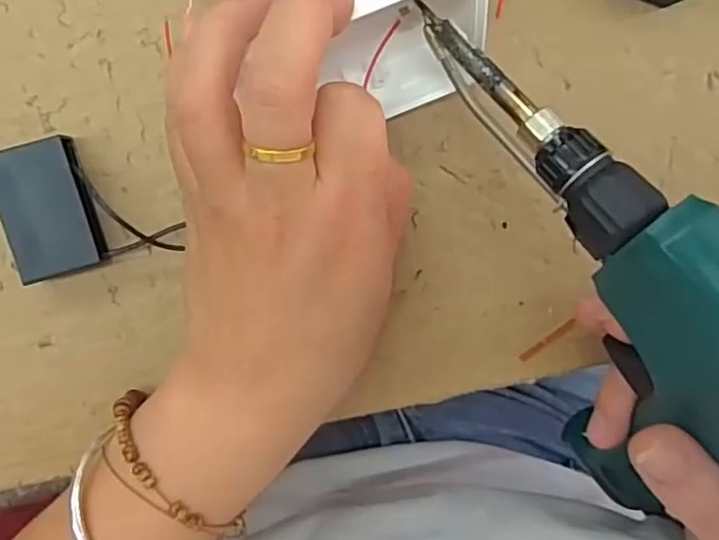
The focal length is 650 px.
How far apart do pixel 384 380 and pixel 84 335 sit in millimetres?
118

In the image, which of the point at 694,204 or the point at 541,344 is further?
the point at 541,344

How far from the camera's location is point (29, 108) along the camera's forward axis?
0.231 m

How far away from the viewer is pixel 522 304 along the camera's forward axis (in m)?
0.269

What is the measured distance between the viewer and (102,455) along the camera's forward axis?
0.747 feet

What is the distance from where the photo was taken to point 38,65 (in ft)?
0.753

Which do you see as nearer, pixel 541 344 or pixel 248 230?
pixel 248 230

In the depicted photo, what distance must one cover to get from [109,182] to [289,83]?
10.9cm

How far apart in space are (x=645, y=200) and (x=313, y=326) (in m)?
0.101

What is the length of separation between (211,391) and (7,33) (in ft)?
0.488

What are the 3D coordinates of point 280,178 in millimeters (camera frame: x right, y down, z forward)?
(-21, -25, 173)

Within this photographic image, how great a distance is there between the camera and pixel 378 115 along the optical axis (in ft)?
0.605

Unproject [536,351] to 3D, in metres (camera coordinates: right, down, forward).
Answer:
(0.071, 0.033, 0.272)

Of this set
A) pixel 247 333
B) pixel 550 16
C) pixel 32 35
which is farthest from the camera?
pixel 550 16

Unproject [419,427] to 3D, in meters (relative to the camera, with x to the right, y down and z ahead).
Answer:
(0.032, 0.085, 0.364)

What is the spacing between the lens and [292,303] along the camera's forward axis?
191mm

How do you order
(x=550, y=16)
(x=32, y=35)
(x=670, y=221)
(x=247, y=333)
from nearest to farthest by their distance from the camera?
(x=670, y=221), (x=247, y=333), (x=32, y=35), (x=550, y=16)

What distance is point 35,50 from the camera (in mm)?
228

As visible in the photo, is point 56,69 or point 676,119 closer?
point 56,69

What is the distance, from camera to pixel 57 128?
234mm

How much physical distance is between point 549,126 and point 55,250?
0.559 feet

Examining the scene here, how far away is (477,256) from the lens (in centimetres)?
26.3

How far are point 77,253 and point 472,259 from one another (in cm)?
14.9
